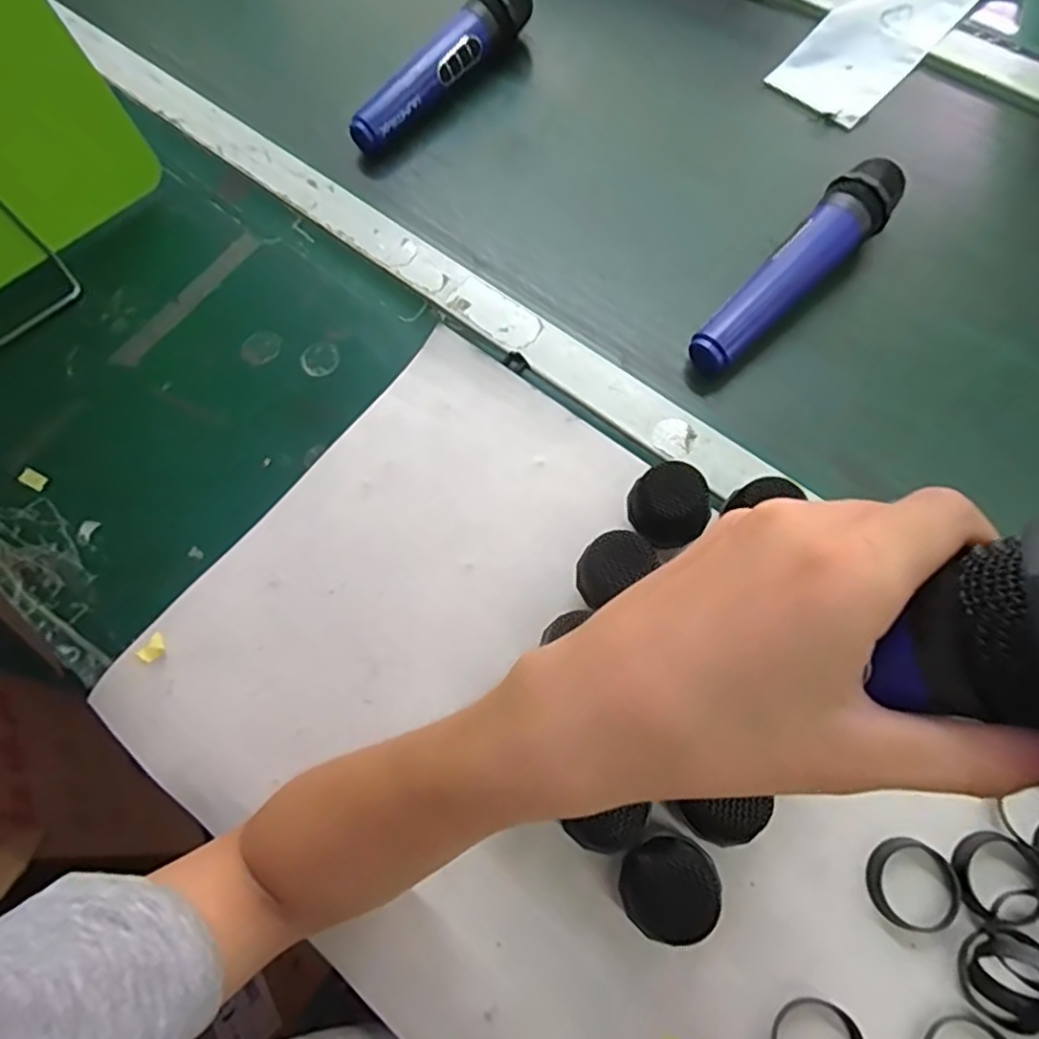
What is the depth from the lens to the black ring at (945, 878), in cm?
34.8
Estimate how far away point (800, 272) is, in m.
0.448
